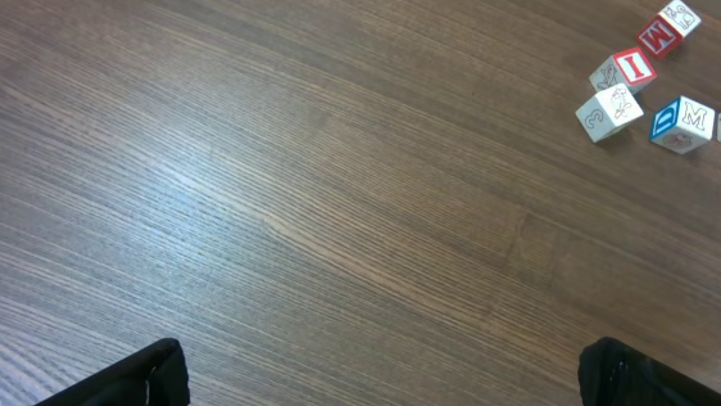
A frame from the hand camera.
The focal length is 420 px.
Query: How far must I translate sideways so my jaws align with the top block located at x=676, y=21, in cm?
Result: Just about 24.2 centimeters to the right.
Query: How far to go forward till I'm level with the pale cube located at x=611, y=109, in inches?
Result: I'd say 9.7 inches.
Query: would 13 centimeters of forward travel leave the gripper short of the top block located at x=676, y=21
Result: yes
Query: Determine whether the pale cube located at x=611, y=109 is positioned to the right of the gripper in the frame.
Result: yes
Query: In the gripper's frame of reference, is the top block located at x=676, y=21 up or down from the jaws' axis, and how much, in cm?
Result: It's 6.5 centimeters up.
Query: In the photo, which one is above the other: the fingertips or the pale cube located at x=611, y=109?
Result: The pale cube located at x=611, y=109 appears above the fingertips in the photo.
